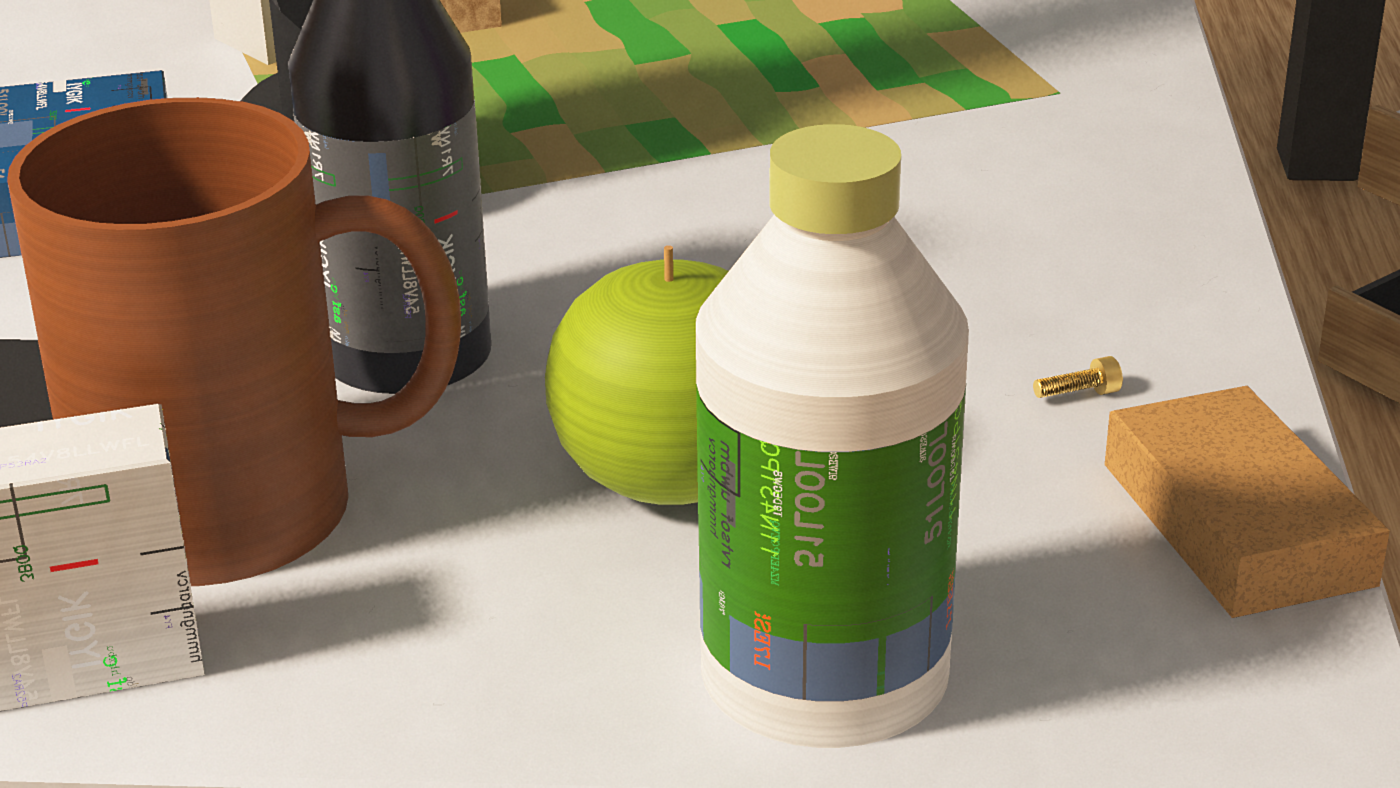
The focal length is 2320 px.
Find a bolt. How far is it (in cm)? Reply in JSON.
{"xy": [1094, 377], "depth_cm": 71.3}
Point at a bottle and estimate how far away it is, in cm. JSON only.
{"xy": [829, 457], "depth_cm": 53.3}
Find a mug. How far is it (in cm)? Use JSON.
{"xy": [214, 312], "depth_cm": 59.8}
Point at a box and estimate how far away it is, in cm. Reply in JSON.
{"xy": [1245, 501], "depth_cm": 63.3}
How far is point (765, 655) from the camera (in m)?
0.57
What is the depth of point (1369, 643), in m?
0.61
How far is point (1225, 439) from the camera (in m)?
0.66
